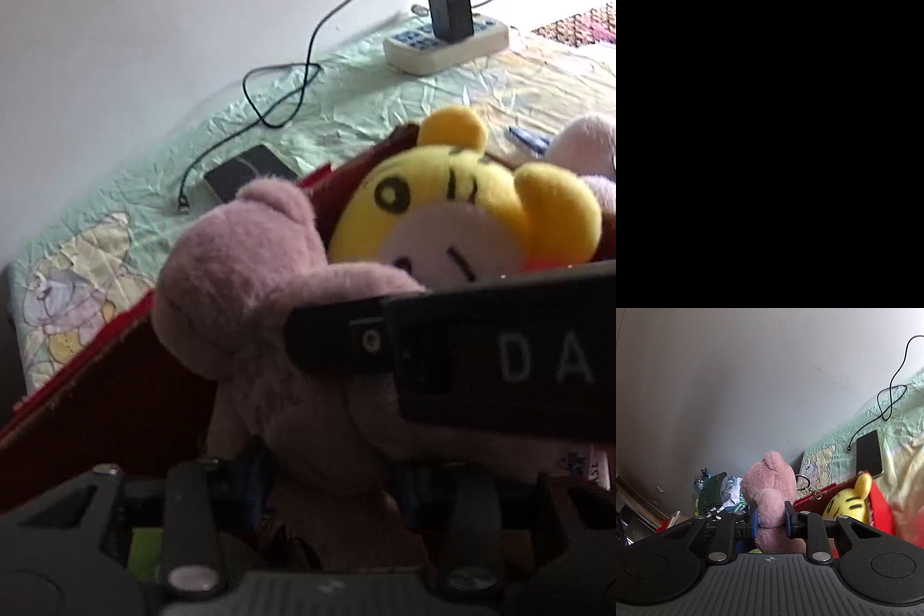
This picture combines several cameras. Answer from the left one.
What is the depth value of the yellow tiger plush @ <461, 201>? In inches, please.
Somewhere near 6.7 inches.
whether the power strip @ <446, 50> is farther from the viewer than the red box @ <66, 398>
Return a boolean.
true
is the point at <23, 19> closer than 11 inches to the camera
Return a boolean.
false
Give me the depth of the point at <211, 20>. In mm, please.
I'd say 518 millimetres.
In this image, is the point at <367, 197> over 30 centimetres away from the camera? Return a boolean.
false
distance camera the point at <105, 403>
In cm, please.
It's roughly 20.1 centimetres from the lens.
